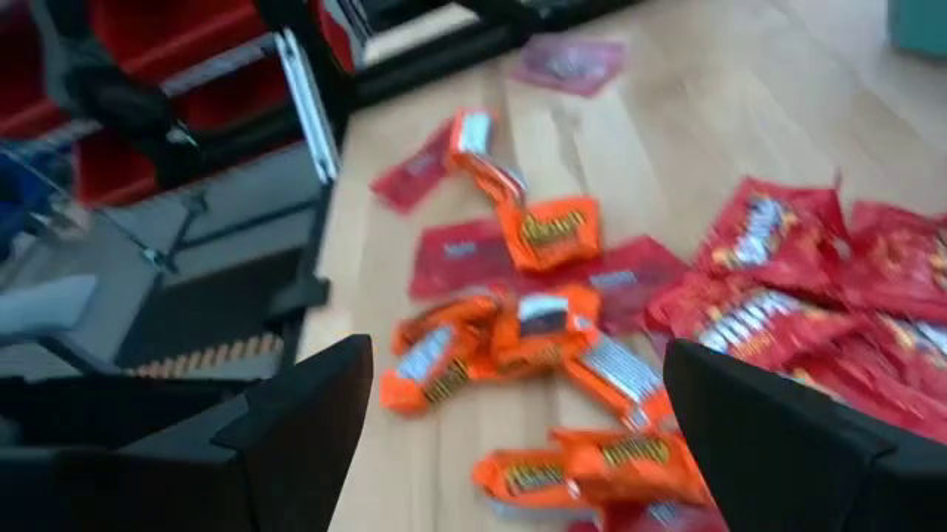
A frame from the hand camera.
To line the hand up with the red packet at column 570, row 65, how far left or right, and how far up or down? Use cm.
The offset is 7.9 centimetres to the right and 7.6 centimetres up.
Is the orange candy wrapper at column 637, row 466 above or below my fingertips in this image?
In the image, the orange candy wrapper at column 637, row 466 is below the fingertips.
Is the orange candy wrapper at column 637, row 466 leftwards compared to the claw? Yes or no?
no
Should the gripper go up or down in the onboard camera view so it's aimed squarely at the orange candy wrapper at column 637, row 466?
Down, toward the orange candy wrapper at column 637, row 466.
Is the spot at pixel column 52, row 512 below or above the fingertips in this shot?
In the shot, the spot at pixel column 52, row 512 is below the fingertips.
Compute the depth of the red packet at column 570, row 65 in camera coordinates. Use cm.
Its depth is about 45.6 centimetres.
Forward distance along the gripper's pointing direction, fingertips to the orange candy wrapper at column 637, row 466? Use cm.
6.5 centimetres from the fingertips.
